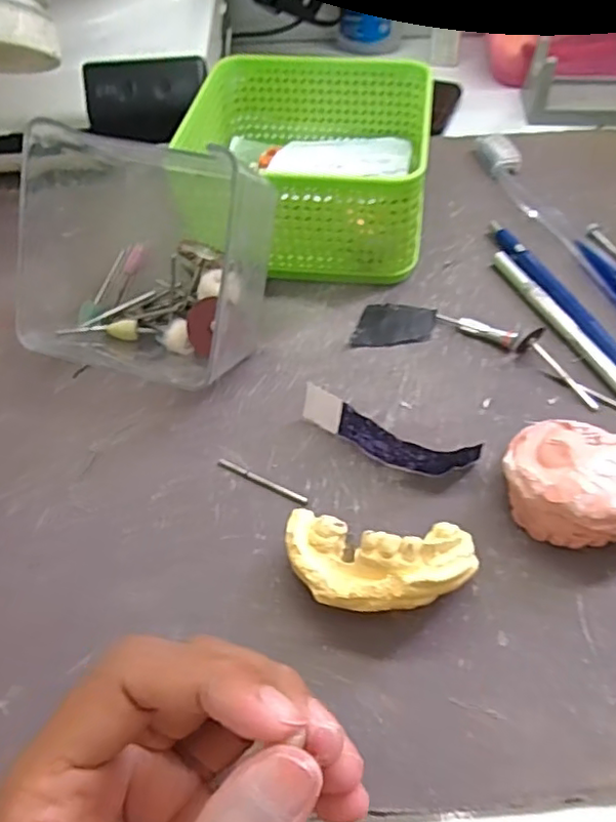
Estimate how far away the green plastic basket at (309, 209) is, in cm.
36.6
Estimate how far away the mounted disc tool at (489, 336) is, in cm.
31.5
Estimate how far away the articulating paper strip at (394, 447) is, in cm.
27.3
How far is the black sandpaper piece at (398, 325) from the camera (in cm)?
32.3
